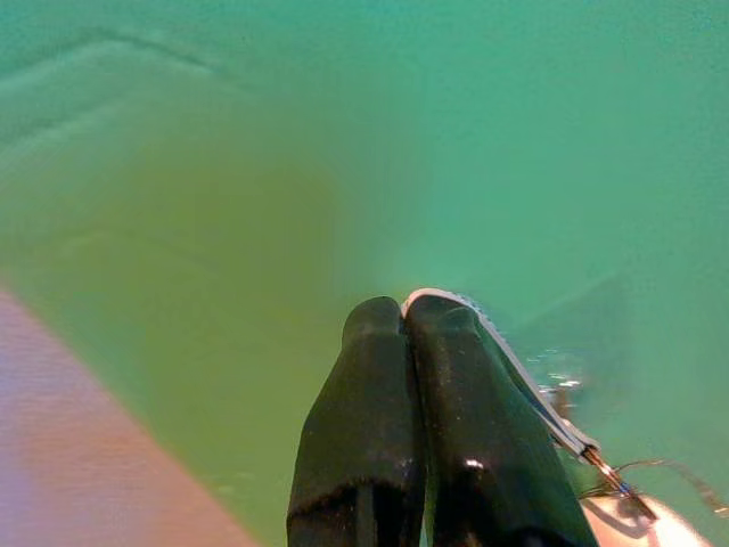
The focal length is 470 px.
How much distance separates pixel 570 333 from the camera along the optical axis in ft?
0.39

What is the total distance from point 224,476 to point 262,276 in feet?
0.19

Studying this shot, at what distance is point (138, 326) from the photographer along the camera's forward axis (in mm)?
102

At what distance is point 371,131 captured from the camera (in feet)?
0.30

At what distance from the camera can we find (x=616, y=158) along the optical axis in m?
0.11

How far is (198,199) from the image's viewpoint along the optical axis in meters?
0.09

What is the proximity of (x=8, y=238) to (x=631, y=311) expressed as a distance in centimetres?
14.3

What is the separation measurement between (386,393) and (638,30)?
9.1 cm

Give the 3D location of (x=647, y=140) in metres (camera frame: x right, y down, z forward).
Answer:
(0.064, -0.030, 0.106)

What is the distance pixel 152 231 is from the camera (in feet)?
0.31

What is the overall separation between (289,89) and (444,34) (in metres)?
0.03

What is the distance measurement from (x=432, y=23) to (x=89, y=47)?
0.06 metres

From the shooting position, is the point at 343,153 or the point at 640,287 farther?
the point at 640,287

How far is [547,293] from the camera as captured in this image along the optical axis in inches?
4.47

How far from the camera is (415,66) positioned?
0.295 ft

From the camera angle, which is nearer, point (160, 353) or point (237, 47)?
point (237, 47)

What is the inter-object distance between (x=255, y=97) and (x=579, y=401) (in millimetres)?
108

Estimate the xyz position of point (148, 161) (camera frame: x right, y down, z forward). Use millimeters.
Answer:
(-42, -21, 89)

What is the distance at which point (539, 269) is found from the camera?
11.1cm

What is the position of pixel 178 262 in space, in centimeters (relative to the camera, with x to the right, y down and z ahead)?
(-4.0, -0.2, 9.8)
